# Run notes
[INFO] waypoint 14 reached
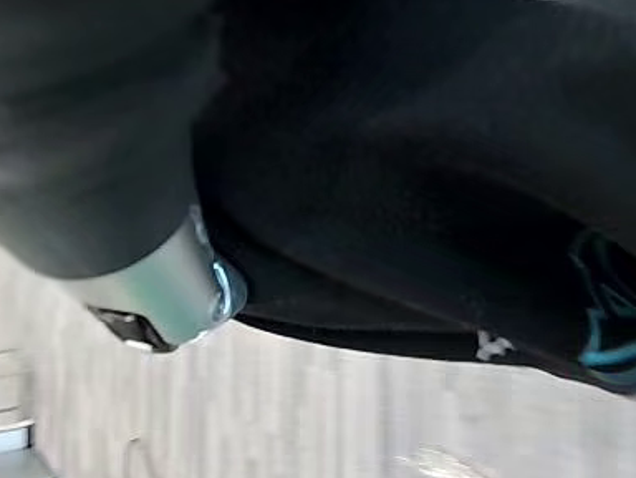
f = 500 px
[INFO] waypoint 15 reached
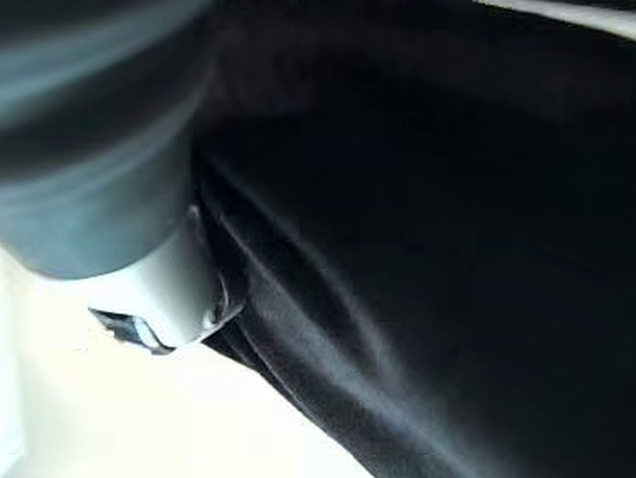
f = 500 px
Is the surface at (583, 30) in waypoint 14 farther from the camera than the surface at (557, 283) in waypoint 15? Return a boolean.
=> true
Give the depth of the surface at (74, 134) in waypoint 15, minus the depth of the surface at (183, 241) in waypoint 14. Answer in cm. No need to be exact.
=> -3
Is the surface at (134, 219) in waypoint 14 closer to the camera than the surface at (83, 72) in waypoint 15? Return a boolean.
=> false
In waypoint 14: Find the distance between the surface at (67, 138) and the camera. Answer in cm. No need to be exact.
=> 6
